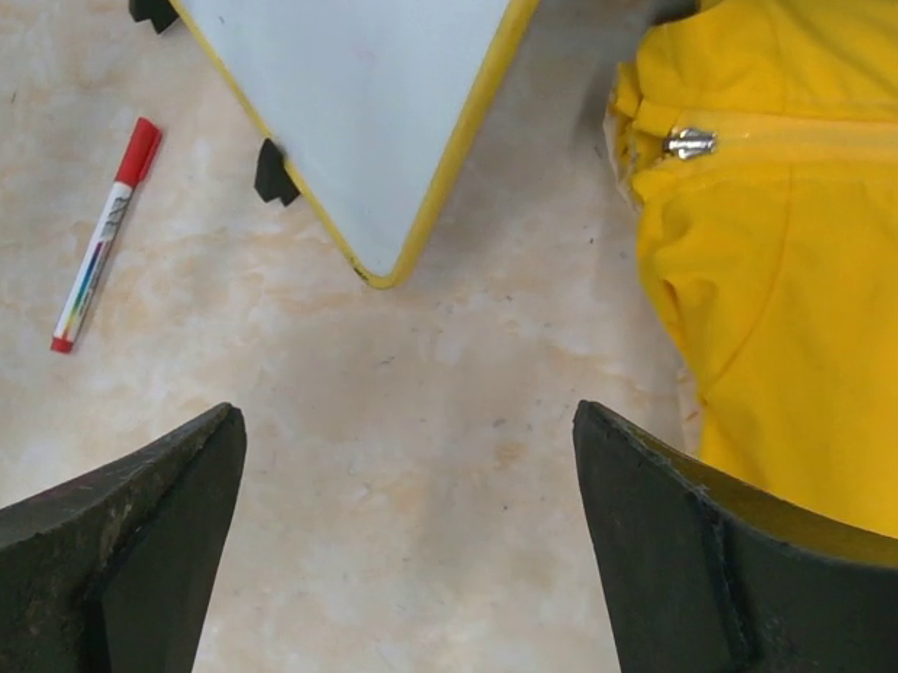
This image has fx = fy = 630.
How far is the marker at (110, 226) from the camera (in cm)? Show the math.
True span ≈ 13.8 cm
Opposite edges: (60, 351), (151, 124)
Span in the image = √((151 − 60)² + (351 − 124)²) = 245 px
Distance from the camera = focal length × true span ÷ span in the image = 630 × 13.8 ÷ 245 = 35.5 cm
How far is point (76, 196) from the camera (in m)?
0.37
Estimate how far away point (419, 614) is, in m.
0.27
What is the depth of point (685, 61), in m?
0.22
